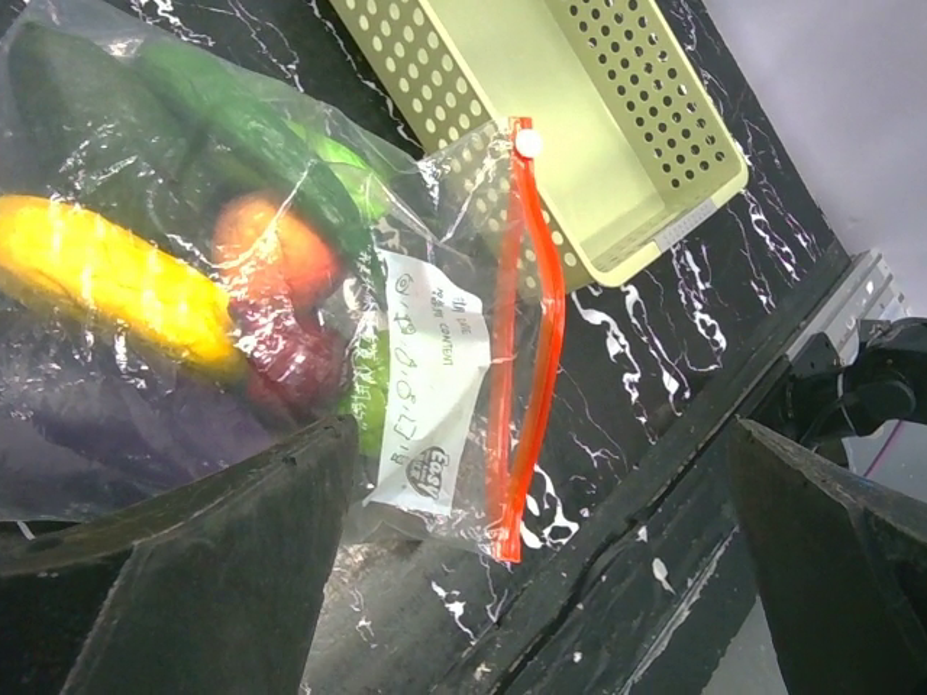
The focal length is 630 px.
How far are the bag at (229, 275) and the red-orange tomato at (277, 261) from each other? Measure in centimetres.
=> 2.1 cm
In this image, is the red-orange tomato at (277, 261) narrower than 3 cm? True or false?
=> false
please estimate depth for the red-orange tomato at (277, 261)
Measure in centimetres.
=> 28.5 cm
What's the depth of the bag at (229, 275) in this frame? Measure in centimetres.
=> 27.4 cm
